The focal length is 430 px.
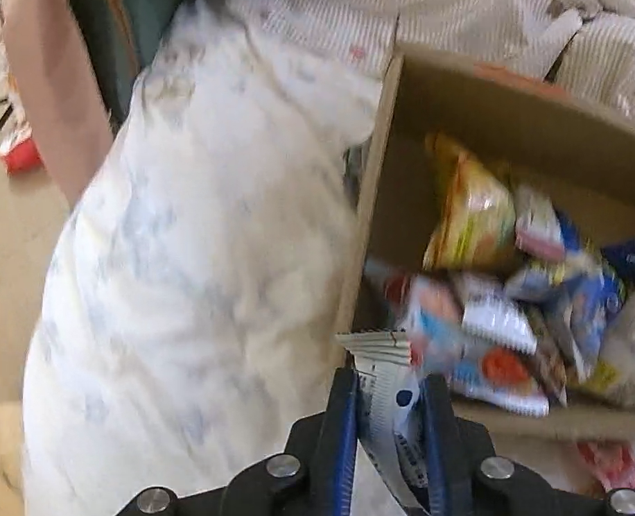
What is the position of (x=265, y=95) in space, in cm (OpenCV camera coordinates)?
(-5.9, -17.1, 42.7)

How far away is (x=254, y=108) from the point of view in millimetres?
414

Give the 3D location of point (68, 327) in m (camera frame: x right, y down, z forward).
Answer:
(-0.194, 0.050, 0.287)

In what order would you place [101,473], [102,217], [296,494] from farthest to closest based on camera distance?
[102,217] → [101,473] → [296,494]

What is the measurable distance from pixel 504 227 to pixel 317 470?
0.203m

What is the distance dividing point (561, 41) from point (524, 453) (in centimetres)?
45.0

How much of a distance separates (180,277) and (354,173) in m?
0.160

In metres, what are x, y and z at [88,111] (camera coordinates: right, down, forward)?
(-0.303, -0.188, 0.474)

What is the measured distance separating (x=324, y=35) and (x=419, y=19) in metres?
0.123

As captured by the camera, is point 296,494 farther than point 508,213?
No

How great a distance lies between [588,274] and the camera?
0.224 m

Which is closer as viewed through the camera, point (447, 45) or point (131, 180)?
point (131, 180)

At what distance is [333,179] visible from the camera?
36.9 centimetres

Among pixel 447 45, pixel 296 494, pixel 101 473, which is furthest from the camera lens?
pixel 447 45

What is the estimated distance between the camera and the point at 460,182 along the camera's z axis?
0.763 ft

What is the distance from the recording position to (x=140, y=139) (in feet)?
1.264

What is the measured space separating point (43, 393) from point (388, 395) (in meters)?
0.281

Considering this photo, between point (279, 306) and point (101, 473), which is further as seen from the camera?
point (279, 306)

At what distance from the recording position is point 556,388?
0.825 ft

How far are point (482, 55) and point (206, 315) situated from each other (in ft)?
1.369

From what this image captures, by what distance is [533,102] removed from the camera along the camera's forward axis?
21.0cm

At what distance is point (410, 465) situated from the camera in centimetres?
9.8

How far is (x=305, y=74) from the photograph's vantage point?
0.449 m
